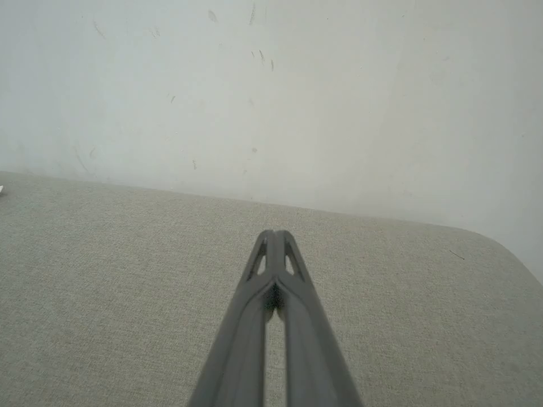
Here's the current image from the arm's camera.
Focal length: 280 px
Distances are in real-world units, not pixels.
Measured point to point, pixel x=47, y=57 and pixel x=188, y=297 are 532mm apart.
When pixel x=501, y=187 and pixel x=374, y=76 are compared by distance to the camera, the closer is pixel x=374, y=76.
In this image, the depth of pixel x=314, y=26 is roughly 410mm.
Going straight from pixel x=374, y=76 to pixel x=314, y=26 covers 119mm.
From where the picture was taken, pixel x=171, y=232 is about 358mm away.
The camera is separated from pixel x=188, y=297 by 270mm.
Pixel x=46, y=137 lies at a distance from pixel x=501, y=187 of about 924mm.
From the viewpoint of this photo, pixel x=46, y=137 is 591mm away.
